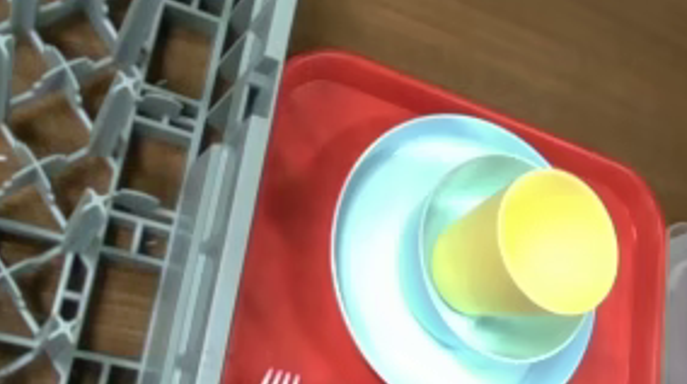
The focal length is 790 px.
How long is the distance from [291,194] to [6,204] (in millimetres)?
151

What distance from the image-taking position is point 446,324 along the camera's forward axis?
43.5cm

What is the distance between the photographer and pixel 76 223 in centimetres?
36.1

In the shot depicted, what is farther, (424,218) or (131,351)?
(424,218)

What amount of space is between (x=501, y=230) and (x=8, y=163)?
24.2 centimetres

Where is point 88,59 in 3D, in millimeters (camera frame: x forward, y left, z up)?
(398, 129, 67)

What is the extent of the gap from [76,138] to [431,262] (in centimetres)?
20.0

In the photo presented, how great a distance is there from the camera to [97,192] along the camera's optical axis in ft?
1.29

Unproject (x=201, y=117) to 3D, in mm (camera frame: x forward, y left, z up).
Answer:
(421, 76, 40)

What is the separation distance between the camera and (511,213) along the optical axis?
15.41 inches

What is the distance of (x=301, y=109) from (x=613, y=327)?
0.25 meters

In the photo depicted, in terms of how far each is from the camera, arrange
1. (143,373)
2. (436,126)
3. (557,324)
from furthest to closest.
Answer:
(436,126) → (557,324) → (143,373)

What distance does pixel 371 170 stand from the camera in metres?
0.46

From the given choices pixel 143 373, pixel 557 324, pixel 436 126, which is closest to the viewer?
pixel 143 373

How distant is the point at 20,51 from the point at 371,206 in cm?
20.4

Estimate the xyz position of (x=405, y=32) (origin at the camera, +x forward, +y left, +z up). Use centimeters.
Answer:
(51.6, -3.9, 10.2)

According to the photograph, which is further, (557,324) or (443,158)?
(443,158)

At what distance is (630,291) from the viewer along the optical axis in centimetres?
53.3

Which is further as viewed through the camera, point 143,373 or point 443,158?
point 443,158

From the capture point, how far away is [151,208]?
1.291ft

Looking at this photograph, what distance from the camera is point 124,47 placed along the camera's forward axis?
0.40 metres

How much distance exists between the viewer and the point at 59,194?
385 mm

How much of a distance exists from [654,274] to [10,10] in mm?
429
